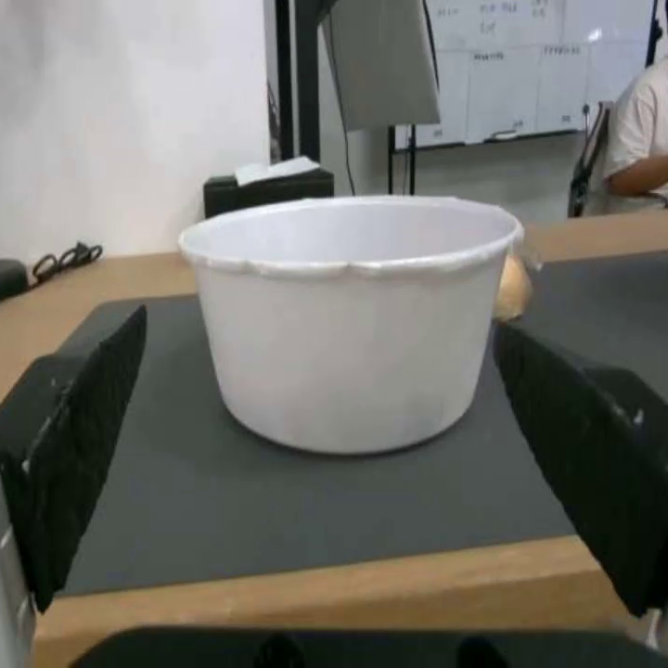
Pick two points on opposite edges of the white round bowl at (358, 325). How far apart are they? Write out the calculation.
Physical span ≈ 17.1 cm
Endpoints: (208, 333), (490, 318)
Span in pixels = √((490 - 208)² + (333 - 318)²) = 282 px
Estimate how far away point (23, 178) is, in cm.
74.2
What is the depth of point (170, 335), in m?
0.455
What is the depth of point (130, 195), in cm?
76.6
